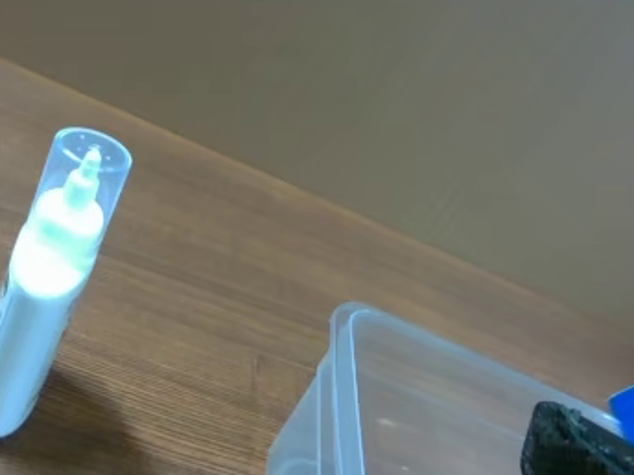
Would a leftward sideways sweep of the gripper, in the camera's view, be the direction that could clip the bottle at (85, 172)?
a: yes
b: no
a
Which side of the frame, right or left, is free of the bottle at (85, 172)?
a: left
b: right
b
